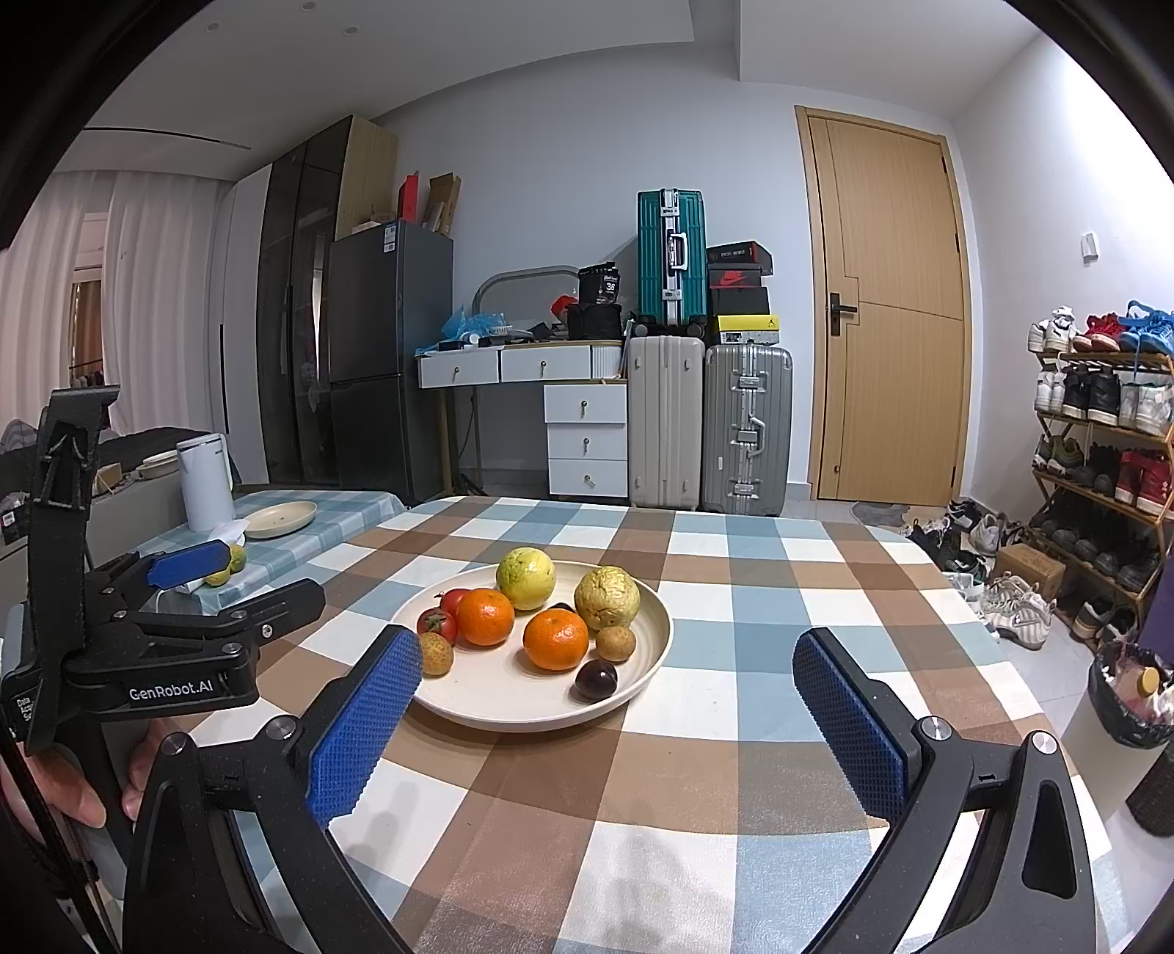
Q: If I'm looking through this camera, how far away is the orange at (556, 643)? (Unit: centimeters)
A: 26.5 cm
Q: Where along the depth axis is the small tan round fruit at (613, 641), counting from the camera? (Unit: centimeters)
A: 27.6 cm
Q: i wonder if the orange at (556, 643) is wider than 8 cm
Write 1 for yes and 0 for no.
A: 0
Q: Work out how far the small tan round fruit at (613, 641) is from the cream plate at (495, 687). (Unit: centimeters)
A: 8.0 cm
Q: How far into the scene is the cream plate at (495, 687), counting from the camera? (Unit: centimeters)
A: 25.9 cm
